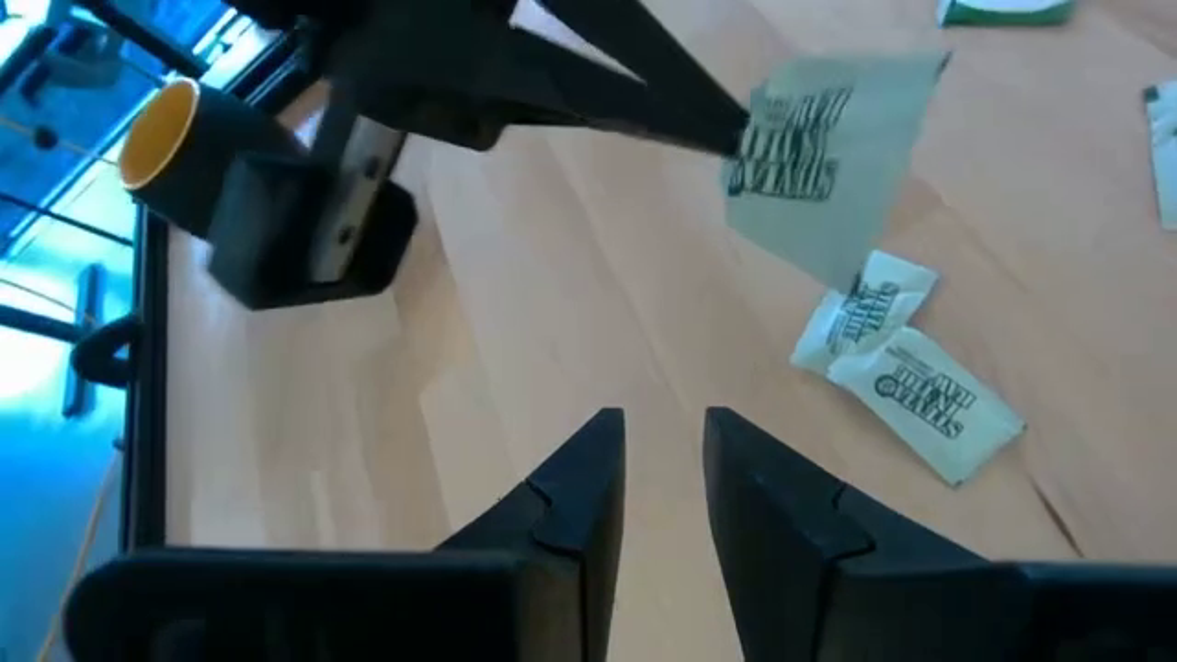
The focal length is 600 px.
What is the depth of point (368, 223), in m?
0.18
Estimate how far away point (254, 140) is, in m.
0.41
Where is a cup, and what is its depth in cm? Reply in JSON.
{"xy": [194, 127], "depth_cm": 38.2}
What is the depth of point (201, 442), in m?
0.44
